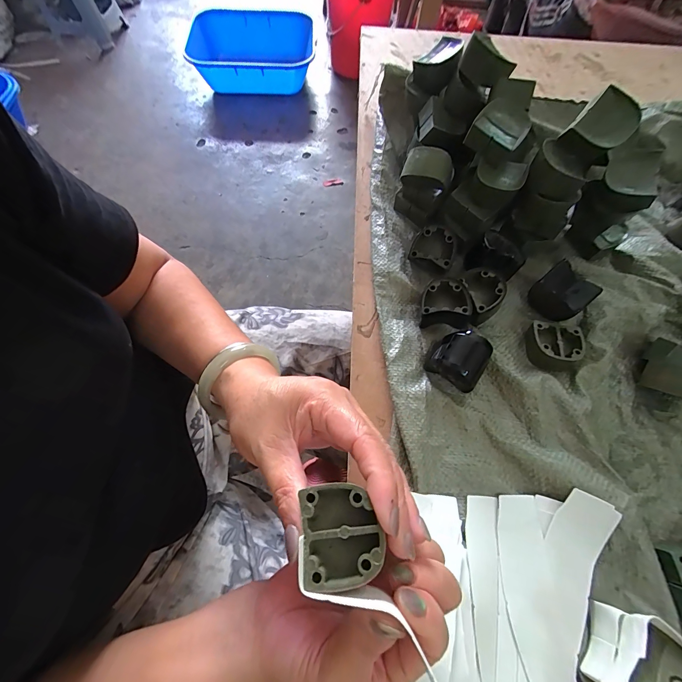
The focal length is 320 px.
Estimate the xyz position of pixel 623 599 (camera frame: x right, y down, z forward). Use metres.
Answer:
(0.207, 0.190, 0.238)

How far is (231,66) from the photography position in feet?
5.205

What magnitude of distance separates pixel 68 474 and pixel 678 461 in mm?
463

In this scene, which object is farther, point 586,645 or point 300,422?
point 586,645

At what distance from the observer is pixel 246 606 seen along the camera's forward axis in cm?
21.0

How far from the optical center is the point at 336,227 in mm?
1278

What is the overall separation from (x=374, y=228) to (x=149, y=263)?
23.6 centimetres

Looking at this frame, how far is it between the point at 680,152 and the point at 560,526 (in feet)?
1.637

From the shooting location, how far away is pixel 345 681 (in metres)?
0.151

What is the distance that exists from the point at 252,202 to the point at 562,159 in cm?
125.0

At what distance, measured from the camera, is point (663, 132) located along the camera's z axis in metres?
0.410

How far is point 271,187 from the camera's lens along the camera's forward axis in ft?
4.550

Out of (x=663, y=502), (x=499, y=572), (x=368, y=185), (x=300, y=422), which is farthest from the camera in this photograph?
(x=368, y=185)

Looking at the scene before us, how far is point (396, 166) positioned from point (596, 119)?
19.9 cm

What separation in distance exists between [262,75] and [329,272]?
1142 mm

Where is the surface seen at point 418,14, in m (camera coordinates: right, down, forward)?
(0.431, -1.822, 1.810)

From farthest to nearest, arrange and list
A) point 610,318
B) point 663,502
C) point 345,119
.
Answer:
point 345,119, point 610,318, point 663,502

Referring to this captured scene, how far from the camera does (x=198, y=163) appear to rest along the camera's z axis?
1473mm

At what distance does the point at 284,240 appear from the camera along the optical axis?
1.264 m

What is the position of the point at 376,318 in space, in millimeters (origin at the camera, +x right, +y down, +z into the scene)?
(36, -23, 333)

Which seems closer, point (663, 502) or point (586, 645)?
point (586, 645)

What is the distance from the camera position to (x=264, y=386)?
213 mm

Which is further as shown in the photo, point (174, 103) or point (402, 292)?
point (174, 103)
